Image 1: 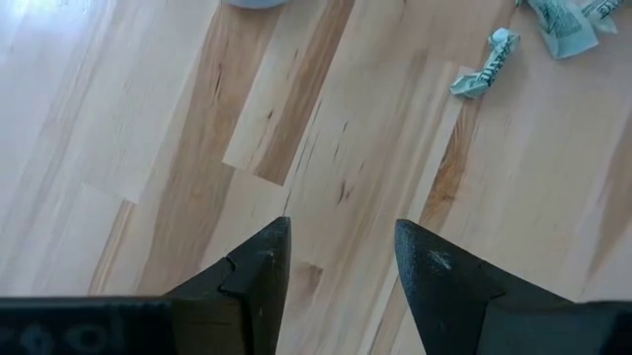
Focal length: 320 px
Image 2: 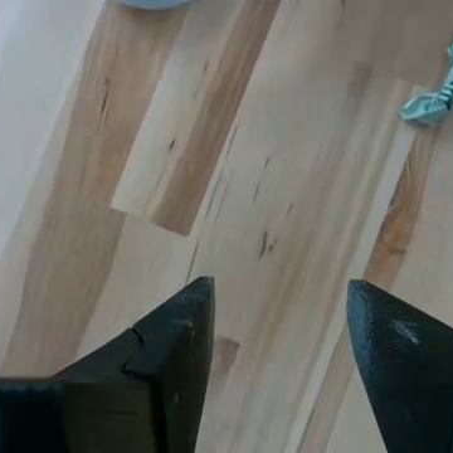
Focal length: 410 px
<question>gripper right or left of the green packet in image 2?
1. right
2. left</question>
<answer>2</answer>
